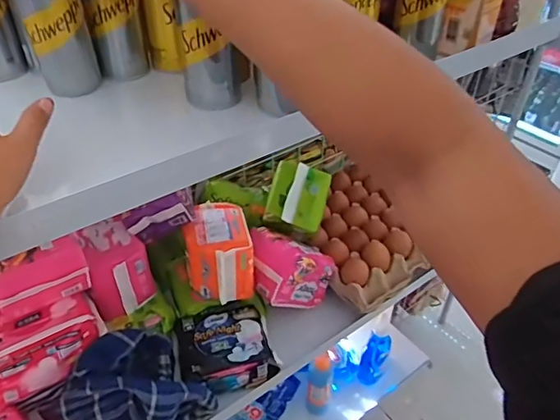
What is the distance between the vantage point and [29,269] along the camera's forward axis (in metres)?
0.519

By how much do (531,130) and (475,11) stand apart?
2131 mm

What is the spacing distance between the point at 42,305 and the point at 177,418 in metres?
0.205

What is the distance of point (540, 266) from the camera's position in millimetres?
217

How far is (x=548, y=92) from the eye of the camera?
231.7cm

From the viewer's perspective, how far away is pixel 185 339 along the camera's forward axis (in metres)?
0.645

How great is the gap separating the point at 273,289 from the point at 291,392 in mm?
452

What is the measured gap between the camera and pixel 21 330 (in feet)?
1.739

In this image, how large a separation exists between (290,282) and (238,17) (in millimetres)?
438

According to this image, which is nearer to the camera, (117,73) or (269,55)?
(269,55)

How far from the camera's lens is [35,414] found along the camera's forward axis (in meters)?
0.578

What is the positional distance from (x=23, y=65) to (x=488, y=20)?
492 mm

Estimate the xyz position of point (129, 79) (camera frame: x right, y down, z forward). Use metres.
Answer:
(-0.156, -0.136, 0.501)

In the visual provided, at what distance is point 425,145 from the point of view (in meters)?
0.250

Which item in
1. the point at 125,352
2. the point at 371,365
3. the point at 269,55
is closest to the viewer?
the point at 269,55

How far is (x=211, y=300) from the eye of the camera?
65.7cm

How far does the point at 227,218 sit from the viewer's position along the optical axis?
0.662 metres

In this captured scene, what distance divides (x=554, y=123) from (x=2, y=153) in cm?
254.2

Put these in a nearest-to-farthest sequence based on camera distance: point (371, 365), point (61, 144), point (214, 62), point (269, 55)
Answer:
point (269, 55), point (214, 62), point (61, 144), point (371, 365)

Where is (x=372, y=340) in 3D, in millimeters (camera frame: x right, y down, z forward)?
(199, 281, 1044)

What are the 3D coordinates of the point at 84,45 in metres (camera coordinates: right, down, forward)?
(-0.181, -0.152, 0.446)

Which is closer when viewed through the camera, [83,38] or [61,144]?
[83,38]

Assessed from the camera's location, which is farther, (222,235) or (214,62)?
(222,235)
